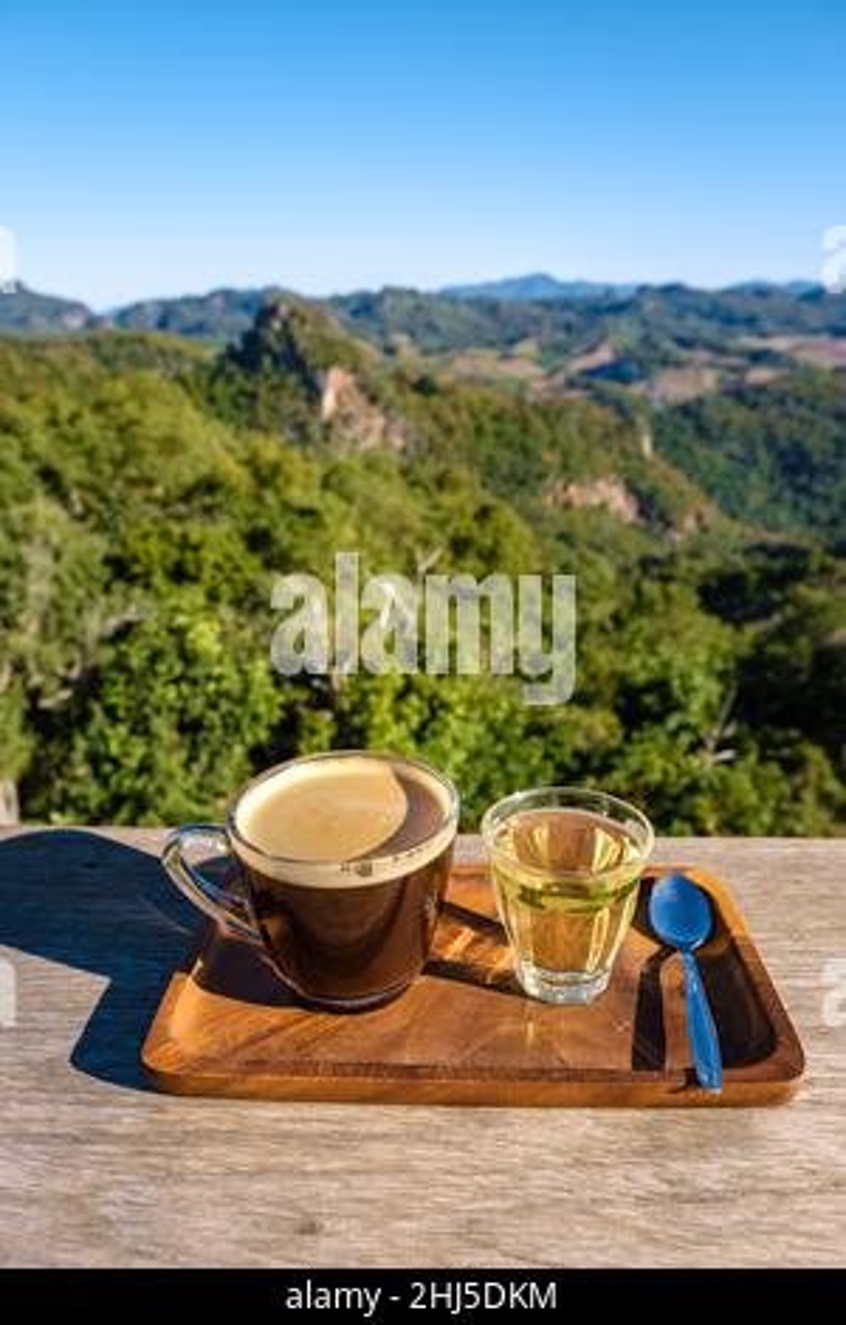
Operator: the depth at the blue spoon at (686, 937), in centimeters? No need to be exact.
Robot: 62 cm
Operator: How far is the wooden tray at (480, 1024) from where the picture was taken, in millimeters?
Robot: 574 mm
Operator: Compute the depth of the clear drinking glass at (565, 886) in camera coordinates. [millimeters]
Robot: 577 mm
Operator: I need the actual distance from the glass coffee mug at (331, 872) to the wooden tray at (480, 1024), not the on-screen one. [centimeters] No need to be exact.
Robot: 9 cm
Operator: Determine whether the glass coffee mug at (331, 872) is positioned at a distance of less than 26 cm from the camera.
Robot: no
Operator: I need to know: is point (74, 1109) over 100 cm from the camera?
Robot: no
